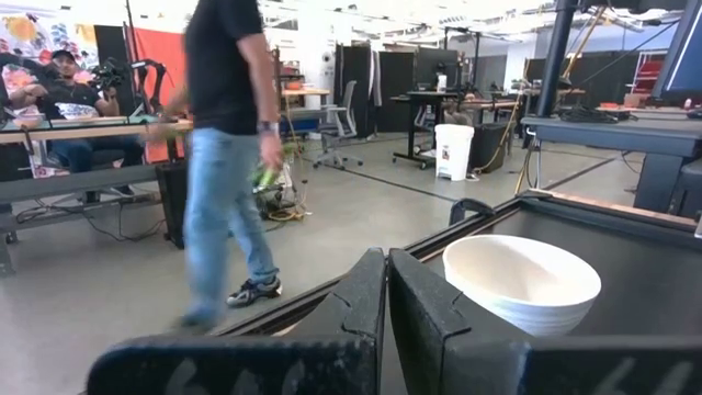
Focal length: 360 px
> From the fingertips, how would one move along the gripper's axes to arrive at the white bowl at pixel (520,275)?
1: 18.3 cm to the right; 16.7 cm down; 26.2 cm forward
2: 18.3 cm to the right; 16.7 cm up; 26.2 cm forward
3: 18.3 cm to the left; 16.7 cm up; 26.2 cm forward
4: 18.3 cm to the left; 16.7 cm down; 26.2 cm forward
1
